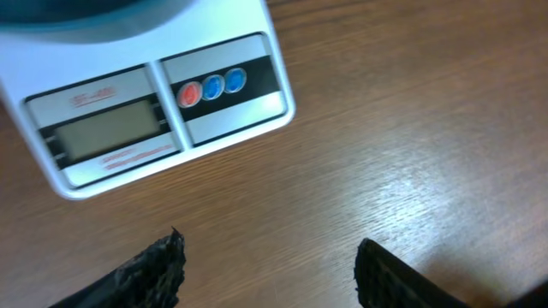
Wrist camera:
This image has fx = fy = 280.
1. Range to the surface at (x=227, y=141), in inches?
7.2in
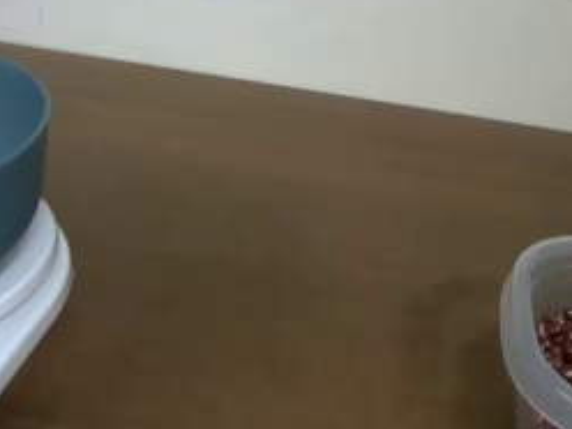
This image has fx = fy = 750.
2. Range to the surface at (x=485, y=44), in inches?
22.8in
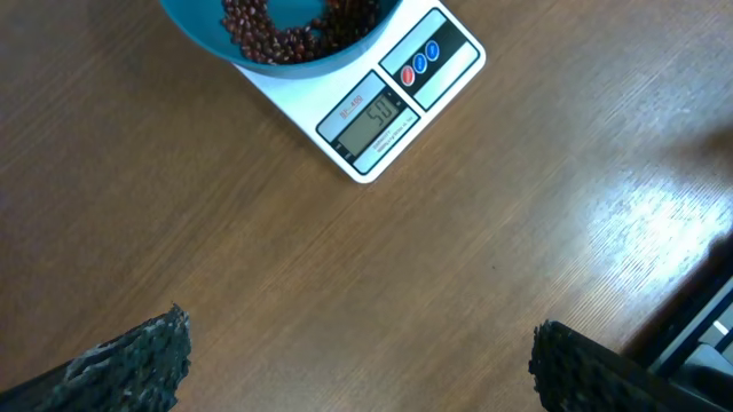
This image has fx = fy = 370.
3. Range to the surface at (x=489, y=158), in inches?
12.5in
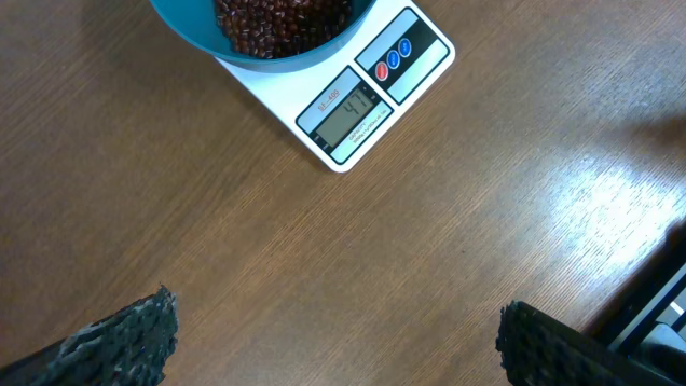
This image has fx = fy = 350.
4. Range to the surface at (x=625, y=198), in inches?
12.4in
